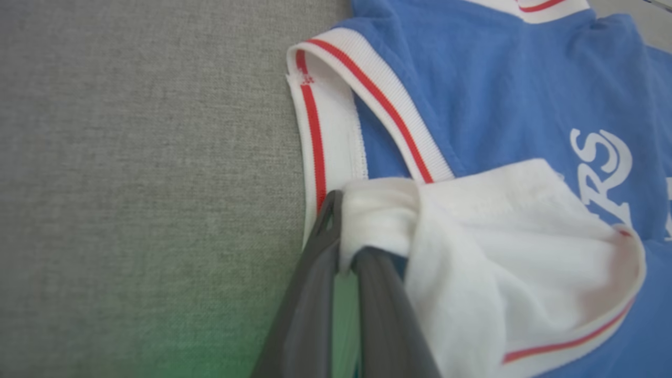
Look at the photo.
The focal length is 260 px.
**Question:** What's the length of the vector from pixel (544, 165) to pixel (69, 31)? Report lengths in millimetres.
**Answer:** 215

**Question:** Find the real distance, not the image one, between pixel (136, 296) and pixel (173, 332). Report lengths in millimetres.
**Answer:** 17

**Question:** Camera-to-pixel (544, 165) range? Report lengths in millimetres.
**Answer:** 116

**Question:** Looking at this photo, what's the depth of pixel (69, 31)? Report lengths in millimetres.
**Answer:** 99

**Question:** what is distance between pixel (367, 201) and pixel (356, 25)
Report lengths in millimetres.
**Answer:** 76

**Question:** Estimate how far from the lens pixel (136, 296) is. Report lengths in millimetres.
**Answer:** 79

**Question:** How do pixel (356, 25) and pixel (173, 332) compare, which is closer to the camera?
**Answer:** pixel (173, 332)

